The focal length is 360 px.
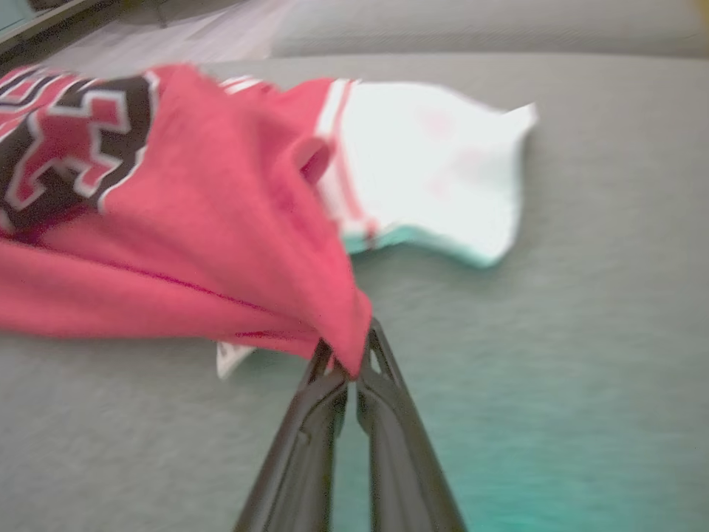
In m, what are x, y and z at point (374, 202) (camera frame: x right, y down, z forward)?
(0.009, -0.029, 0.166)

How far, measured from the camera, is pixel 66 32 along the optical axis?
1.873 meters

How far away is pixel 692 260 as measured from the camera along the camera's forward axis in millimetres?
161

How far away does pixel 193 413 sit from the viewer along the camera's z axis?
0.445ft

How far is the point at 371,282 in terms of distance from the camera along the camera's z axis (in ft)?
0.530

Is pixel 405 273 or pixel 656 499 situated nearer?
pixel 656 499

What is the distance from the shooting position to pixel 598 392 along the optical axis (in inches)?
5.10

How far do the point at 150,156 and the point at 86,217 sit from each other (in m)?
0.045

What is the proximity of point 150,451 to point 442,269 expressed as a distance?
0.442 feet

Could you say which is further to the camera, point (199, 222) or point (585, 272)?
point (585, 272)

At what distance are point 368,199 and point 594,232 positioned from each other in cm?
10.9

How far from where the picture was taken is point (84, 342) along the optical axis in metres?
0.156

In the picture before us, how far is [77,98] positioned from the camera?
146mm

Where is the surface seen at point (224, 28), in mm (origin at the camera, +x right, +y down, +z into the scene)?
(-595, -1093, 1649)

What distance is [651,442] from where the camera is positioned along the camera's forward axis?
0.119 metres

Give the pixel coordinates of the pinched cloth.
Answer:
[346,333]

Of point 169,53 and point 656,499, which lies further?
point 169,53

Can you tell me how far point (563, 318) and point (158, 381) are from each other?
0.163 metres
